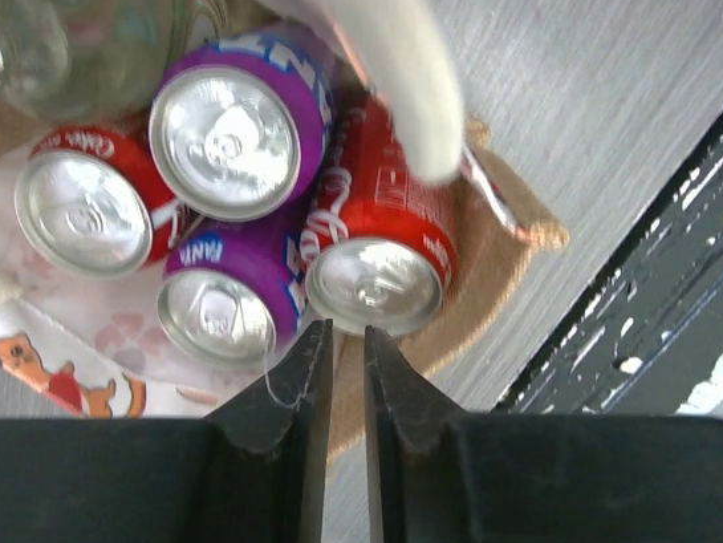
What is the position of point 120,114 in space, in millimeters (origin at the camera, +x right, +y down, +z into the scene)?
(-93, -61, 198)

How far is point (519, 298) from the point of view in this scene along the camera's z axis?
34.1 cm

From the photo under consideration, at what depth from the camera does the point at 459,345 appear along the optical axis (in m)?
0.17

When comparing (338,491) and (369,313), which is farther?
(338,491)

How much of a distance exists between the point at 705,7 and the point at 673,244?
130 mm

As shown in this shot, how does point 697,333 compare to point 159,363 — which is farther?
point 697,333

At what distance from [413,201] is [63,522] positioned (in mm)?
175

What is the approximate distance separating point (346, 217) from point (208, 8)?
121 mm

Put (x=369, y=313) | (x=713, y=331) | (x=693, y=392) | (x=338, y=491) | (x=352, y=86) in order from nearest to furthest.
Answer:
(x=369, y=313) < (x=352, y=86) < (x=713, y=331) < (x=693, y=392) < (x=338, y=491)

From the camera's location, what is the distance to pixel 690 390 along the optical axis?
363mm

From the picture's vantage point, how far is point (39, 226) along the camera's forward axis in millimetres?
207

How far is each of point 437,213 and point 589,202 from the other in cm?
15.1

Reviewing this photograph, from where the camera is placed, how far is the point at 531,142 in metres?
0.29

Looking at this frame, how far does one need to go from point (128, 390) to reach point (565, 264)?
0.26 meters

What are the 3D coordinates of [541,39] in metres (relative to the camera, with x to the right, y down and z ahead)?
(0.092, -0.119, 0.265)

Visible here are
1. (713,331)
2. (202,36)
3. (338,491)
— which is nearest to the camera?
(202,36)

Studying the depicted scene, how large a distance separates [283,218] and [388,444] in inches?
6.42

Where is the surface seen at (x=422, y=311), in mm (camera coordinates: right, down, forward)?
(23, 15, 199)

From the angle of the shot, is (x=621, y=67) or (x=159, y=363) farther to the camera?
(x=621, y=67)

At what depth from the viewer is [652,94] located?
275mm

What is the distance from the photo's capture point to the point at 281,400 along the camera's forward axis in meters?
0.09

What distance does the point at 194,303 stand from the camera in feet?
0.71

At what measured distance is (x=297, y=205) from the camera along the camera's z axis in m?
0.23
